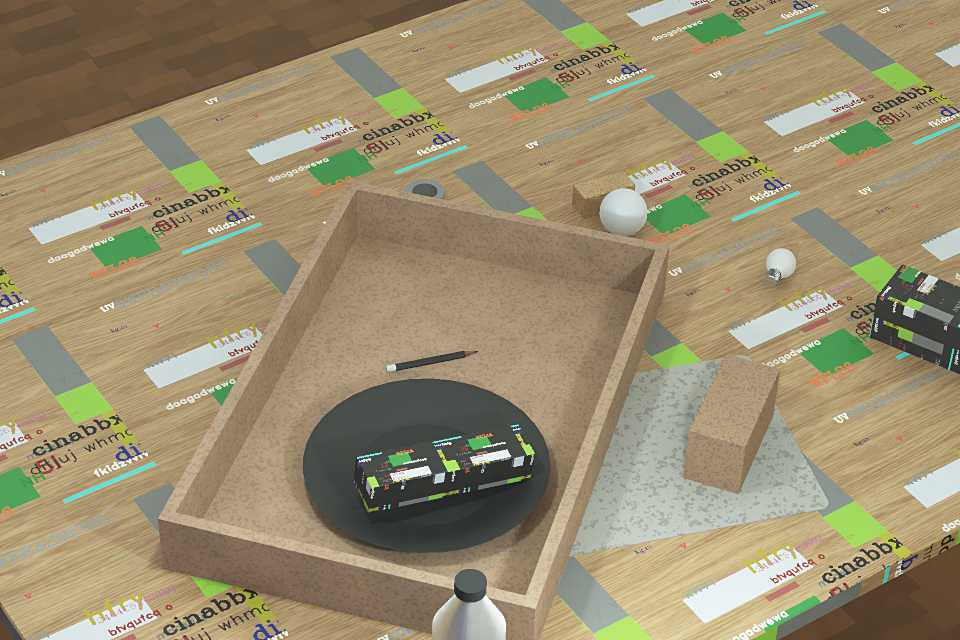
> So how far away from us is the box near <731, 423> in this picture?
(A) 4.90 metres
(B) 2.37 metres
B
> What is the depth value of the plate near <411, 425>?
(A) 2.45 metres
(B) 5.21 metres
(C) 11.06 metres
A
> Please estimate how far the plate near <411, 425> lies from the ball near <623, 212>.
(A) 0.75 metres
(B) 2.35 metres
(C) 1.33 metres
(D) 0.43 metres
D
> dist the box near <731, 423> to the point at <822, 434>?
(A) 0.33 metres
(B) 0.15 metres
B
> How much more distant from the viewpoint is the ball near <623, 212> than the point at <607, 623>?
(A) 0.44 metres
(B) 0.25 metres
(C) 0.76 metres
A
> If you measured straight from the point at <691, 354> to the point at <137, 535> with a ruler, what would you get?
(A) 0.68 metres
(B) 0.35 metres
A
